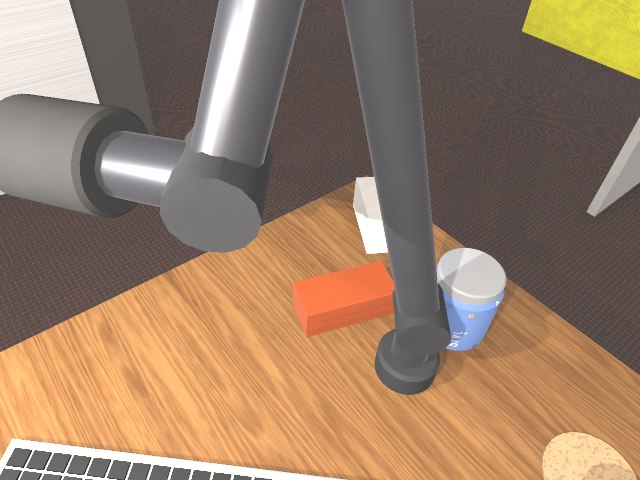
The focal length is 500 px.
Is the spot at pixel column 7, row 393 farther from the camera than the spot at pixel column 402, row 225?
Yes.
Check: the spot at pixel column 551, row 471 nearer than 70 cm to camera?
Yes.
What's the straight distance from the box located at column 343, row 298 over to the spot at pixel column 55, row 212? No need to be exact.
Approx. 148 cm.
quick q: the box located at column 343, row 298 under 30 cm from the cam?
No.
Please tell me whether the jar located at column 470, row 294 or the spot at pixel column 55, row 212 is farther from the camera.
The spot at pixel column 55, row 212.
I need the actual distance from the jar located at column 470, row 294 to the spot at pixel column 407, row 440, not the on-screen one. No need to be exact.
Approx. 16 cm.
